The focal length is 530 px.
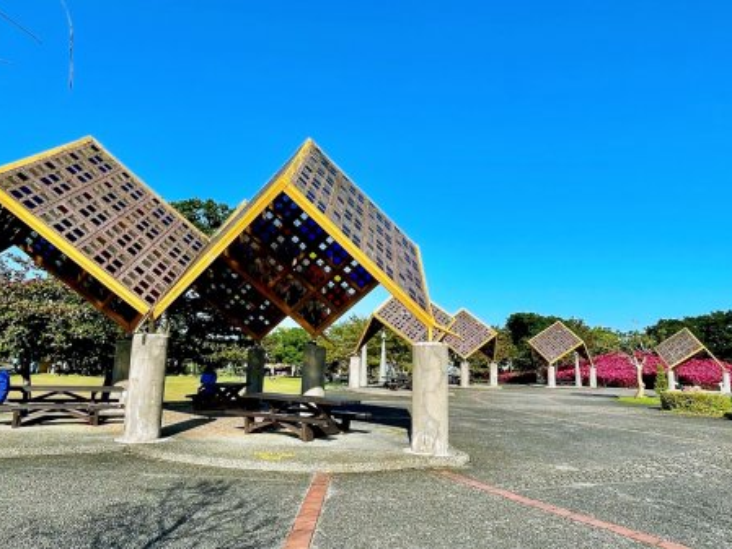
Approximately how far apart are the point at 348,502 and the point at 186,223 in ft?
26.7

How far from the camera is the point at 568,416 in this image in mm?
18425

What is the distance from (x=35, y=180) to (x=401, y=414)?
453 inches

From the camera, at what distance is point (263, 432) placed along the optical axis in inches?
420

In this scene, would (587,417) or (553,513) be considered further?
(587,417)

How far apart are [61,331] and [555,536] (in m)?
18.1

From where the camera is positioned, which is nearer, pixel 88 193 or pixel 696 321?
pixel 88 193

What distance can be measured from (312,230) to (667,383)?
2650 cm

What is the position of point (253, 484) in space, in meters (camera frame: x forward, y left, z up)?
(6.63, 1.44, -2.68)

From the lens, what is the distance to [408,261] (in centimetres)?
1131

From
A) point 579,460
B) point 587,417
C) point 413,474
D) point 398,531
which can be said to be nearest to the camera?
point 398,531

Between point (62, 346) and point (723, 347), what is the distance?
70243 millimetres

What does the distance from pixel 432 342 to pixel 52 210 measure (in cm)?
691

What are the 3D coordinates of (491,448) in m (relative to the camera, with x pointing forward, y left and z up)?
(10.37, -2.43, -3.39)

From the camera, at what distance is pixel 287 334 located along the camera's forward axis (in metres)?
77.4

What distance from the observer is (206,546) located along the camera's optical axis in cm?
436

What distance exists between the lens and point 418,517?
551 cm

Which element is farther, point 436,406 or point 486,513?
point 436,406

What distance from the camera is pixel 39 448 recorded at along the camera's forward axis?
7879 millimetres

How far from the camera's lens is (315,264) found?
1295 centimetres

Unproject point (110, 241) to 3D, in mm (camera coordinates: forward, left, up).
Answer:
(9413, 4693, 597)

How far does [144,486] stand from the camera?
6258mm

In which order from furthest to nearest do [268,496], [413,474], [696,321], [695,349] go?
[696,321]
[695,349]
[413,474]
[268,496]
